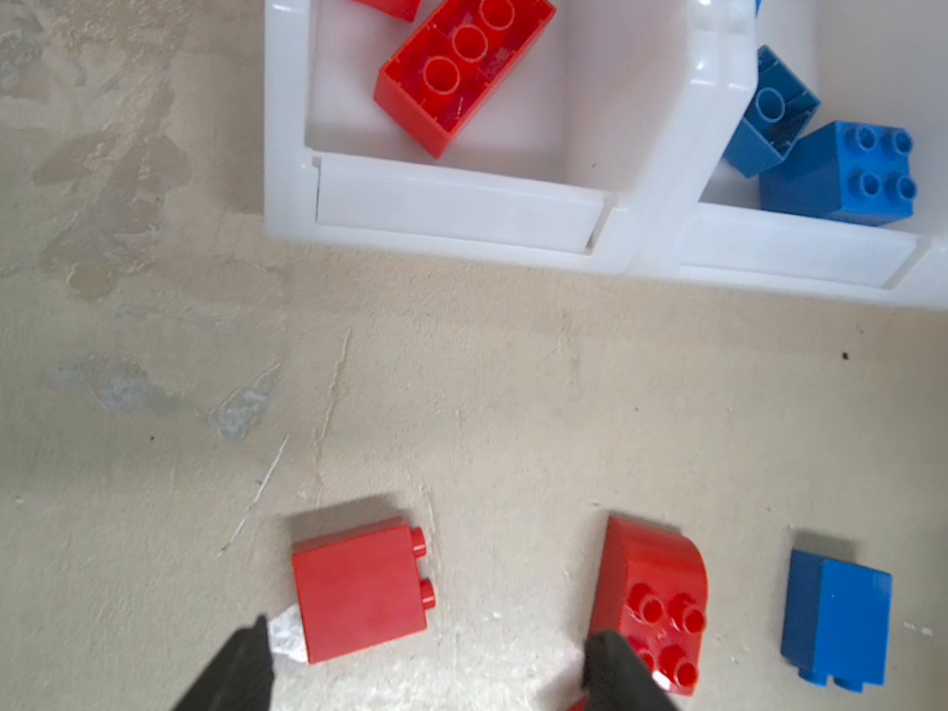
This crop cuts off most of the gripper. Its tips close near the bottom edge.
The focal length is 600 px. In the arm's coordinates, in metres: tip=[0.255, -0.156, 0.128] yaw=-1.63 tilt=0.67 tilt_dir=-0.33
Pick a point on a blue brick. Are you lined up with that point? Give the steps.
Blue brick: pixel (840, 593)
Where the gripper would land if lowered straight down: (360, 557)
Gap right in the picture: about 0.179 m
Gap up in the picture: about -0.020 m
Picture right, in the arm's axes = (cos(yaw), sin(yaw)) = (cos(-1.63), sin(-1.63)) = (-0.059, -0.998)
Picture up, in the arm's axes = (-sin(yaw), cos(yaw)) = (0.998, -0.059)
Move = gap right * picture right + gap up * picture up = 0.179 * (-0.059, -0.998) + (-0.020) * (0.998, -0.059) = (-0.031, -0.177) m
Target = tip + move = (0.255, -0.156) + (-0.031, -0.177) = (0.224, -0.333) m
Length of the move = sqrt((-0.031)^2 + (-0.177)^2) = 0.180 m
Lined up (within 0.02 m)? 0.180 >= 0.02, so no
